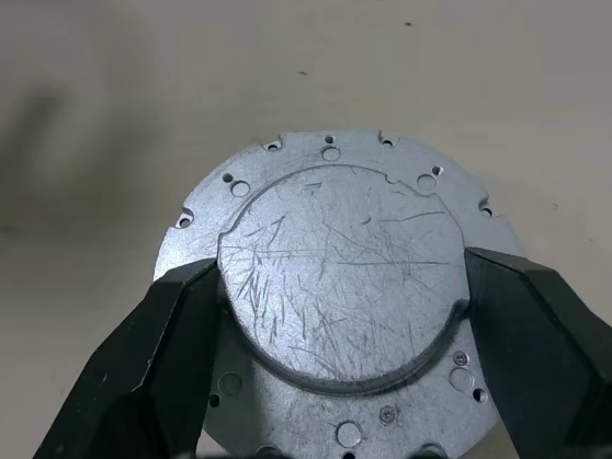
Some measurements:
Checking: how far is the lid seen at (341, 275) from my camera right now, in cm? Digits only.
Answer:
9.7
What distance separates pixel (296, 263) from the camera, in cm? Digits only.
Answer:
9.8
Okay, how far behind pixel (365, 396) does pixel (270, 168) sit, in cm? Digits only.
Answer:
2.1
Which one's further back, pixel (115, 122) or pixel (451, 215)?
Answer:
pixel (115, 122)
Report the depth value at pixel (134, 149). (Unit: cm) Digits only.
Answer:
16.0
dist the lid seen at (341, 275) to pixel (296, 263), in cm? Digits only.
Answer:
1.0
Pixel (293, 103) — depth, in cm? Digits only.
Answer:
17.1
